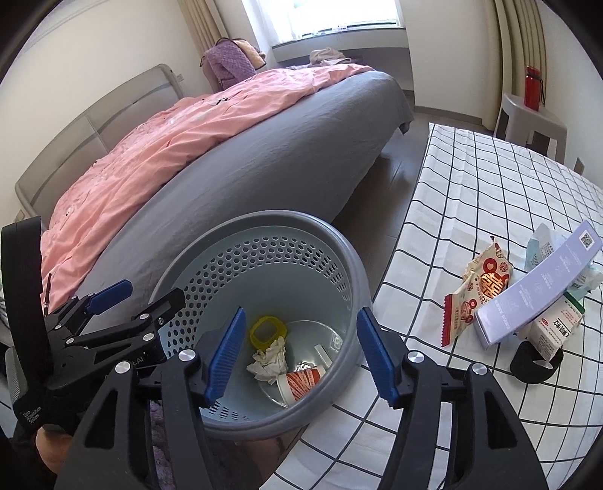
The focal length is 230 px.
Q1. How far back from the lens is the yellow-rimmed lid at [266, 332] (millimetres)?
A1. About 431 millimetres

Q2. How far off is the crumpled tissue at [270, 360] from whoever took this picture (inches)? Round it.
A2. About 15 inches

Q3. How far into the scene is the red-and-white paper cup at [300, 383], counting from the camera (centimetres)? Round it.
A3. About 32 centimetres

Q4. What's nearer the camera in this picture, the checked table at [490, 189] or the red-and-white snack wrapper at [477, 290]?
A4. The red-and-white snack wrapper

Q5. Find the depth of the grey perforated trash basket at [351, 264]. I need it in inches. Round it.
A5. About 8 inches

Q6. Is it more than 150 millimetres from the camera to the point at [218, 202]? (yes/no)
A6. Yes

